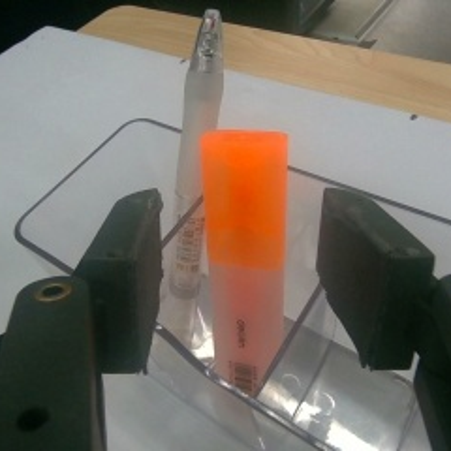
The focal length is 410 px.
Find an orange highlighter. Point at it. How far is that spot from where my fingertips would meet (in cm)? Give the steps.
Where the fingertips would meet: pixel (244, 249), depth ≈ 11.2 cm
Orange highlighter: pixel (243, 155), depth ≈ 11.0 cm
Ahead = object depth - fingertip depth = 11.0 - 11.2 = -0.2 cm
Right of the fingertips ≈ 0.0 cm
Down from the fingertips ≈ -2.5 cm
Distance = √(ahead² + right² + down²) = √((-0.2)² + 0.0² + (-2.5)²) = 2.5 cm
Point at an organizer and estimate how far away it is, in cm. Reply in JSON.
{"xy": [327, 404], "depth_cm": 17.1}
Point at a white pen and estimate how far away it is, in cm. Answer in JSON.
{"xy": [205, 70], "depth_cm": 11.6}
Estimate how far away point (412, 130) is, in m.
0.27
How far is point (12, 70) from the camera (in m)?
0.41
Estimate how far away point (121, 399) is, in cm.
18.7
